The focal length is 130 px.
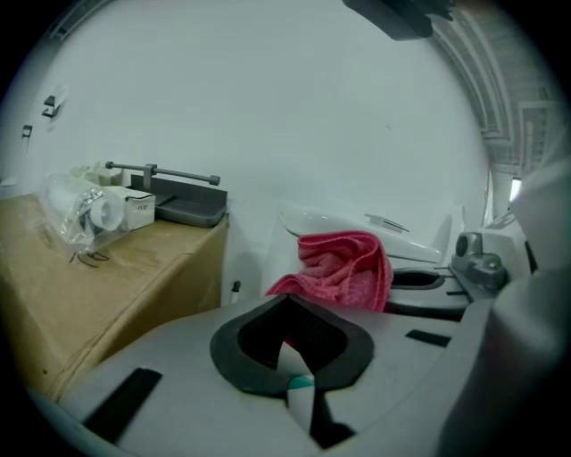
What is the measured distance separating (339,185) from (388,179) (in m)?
0.194

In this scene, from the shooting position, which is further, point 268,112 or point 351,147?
point 351,147

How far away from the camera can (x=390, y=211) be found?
1.285 feet

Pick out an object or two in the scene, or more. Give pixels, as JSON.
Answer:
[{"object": "red cloth", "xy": [343, 267]}]

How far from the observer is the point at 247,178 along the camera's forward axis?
29.9cm

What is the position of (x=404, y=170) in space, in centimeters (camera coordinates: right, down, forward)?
(42.0, -20.2, 36.7)

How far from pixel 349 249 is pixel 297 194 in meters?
0.236

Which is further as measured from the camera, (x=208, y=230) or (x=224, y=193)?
(x=224, y=193)

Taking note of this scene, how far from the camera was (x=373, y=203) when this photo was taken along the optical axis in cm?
37.1

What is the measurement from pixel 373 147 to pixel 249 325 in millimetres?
486

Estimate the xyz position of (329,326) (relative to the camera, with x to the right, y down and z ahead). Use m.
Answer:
(0.024, 0.054, 0.063)

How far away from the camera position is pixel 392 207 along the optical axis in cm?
39.0

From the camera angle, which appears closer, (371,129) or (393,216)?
(371,129)

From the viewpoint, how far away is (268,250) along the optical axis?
1.154 feet

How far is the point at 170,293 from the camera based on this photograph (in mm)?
91

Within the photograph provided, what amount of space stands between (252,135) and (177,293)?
331 millimetres

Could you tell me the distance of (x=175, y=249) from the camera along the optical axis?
0.127m

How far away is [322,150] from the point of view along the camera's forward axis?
1.017 ft
